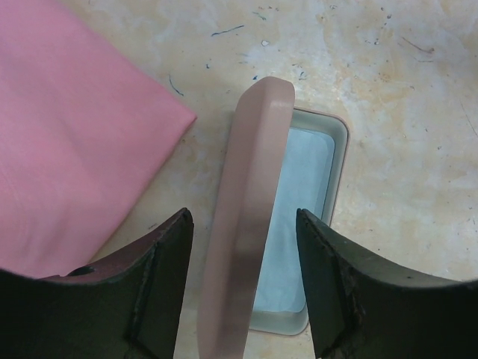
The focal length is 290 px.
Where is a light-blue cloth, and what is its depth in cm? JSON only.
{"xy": [309, 149], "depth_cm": 21.7}
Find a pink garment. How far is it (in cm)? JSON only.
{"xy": [90, 127], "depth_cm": 18.6}
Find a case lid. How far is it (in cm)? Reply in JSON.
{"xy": [263, 117], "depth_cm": 13.2}
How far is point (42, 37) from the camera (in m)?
0.177
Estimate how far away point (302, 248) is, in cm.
13.3
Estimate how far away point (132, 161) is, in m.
0.194
